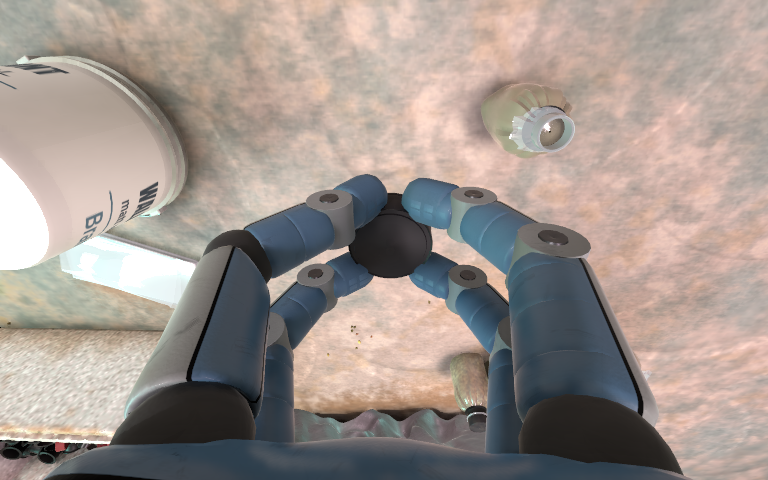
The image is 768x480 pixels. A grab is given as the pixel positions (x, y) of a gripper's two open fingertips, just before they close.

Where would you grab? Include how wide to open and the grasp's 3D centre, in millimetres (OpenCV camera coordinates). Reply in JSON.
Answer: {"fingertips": [[515, 166], [566, 81]], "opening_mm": 85, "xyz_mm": [155, -113, 294]}

